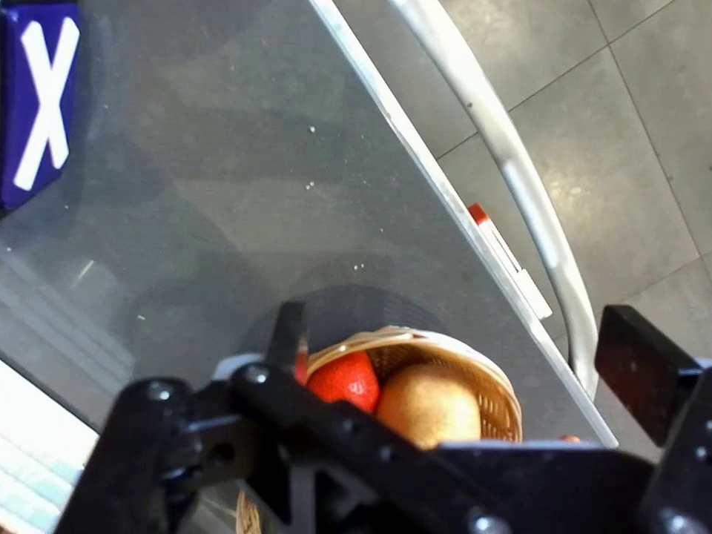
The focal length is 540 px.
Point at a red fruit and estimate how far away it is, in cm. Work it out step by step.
Pixel: (346, 382)
Endpoints: (317, 369), (379, 385)
Span in pixels = sqrt((379 - 317)^2 + (385 - 369)^2) = 64 px
Actual span: about 3.9 cm
Distance = focal length * actual span / span in pixels = 540 * 3.9 / 64 = 32.9 cm
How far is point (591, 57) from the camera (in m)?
1.125
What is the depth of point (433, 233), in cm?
32.0
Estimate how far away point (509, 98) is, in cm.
115.2
